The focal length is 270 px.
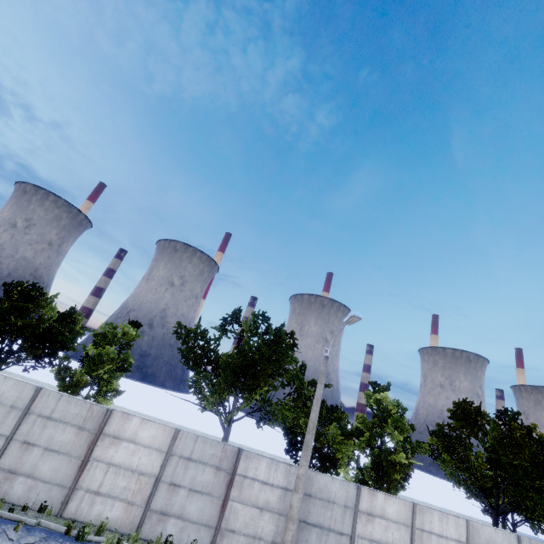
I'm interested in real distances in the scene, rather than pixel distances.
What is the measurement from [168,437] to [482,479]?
22.5 metres

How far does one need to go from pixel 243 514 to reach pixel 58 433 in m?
8.14

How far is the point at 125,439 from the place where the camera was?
11211 millimetres

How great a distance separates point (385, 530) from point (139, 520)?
10.5 m

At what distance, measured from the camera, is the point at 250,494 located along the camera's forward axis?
1150cm

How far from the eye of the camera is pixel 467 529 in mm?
12906

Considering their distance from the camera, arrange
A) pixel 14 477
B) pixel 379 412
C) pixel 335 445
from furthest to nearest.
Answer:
pixel 379 412
pixel 335 445
pixel 14 477

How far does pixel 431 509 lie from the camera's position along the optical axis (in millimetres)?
12906

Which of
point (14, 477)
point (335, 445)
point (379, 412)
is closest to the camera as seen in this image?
point (14, 477)

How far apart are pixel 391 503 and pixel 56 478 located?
14.2 m

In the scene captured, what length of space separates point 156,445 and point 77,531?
3.17 meters

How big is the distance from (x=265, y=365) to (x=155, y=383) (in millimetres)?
67740

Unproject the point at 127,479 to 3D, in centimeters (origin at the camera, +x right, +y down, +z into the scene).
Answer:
(-571, 824, 1079)

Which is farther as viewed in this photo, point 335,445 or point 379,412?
point 379,412

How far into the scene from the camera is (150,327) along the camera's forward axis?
3147 inches

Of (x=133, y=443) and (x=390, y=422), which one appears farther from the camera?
(x=390, y=422)

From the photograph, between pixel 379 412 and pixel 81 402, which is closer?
pixel 81 402

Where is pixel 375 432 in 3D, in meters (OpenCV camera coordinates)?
(6.40, 9.93, 16.86)

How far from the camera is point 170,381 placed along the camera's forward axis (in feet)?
253

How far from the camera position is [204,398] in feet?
55.8

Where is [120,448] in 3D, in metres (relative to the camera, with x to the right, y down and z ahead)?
(-6.18, 7.18, 11.08)

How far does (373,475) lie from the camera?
47.1 feet

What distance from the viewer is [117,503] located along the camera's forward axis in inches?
412
